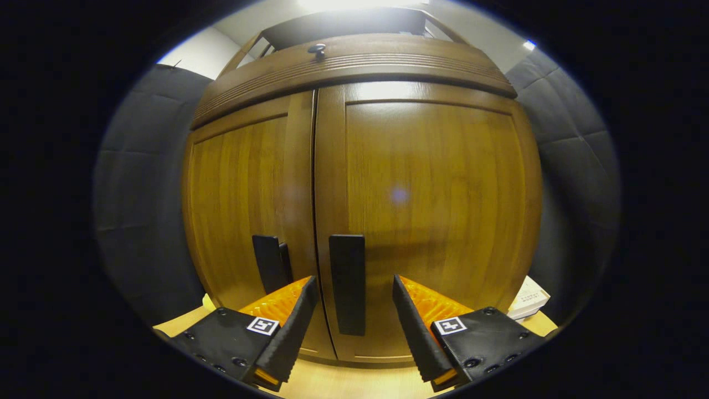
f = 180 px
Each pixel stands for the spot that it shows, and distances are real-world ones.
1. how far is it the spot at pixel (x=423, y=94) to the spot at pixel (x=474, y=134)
About 75mm
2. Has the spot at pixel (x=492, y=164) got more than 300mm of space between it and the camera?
No
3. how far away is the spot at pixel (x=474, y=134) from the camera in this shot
About 147mm
